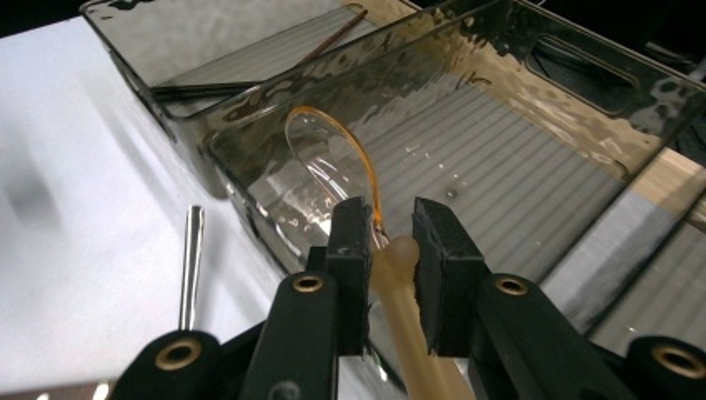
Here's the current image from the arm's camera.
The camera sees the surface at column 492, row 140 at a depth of 29.0 cm.
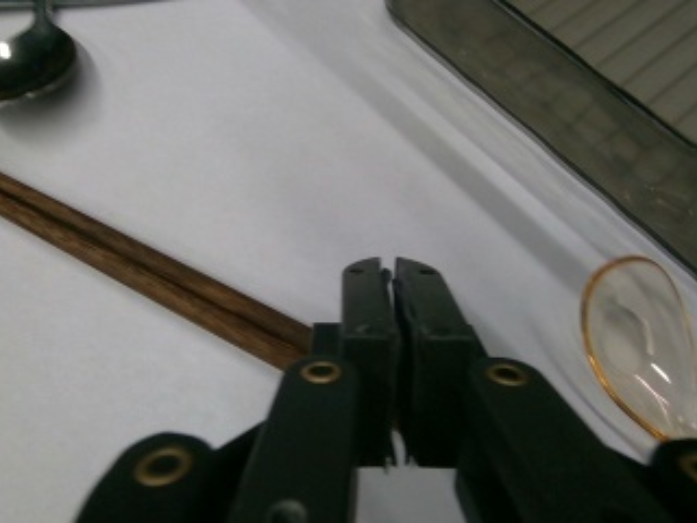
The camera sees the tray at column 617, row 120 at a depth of 12.1 cm.
